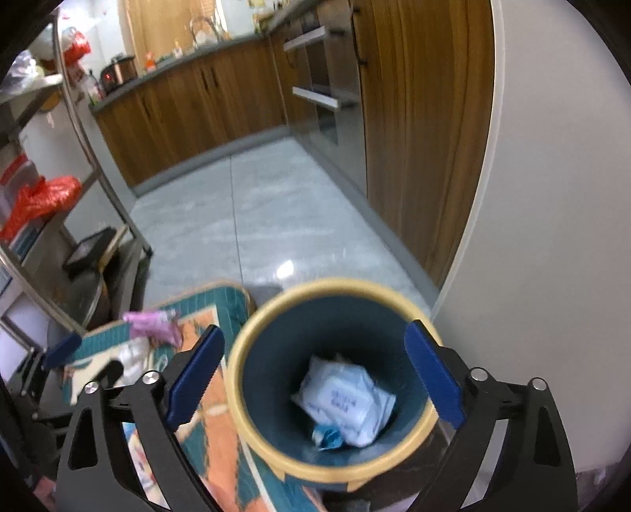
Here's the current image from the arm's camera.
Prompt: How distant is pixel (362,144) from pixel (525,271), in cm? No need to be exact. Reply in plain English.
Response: The segment joining pixel (525,271) and pixel (362,144) has a length of 54 centimeters.

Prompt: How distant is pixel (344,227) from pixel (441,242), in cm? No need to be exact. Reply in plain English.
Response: The segment joining pixel (441,242) and pixel (344,227) has a length of 41 centimeters.

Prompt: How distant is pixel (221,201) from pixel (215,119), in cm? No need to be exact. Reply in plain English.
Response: The segment joining pixel (215,119) and pixel (221,201) has a length of 65 centimeters.

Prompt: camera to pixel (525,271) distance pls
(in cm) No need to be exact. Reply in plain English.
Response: Pixel (525,271) is at a depth of 14 centimeters.

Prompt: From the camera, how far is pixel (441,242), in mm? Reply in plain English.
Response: The z-distance from the camera to pixel (441,242) is 415 millimeters.

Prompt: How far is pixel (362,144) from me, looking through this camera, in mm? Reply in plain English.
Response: Pixel (362,144) has a depth from the camera of 581 millimeters.

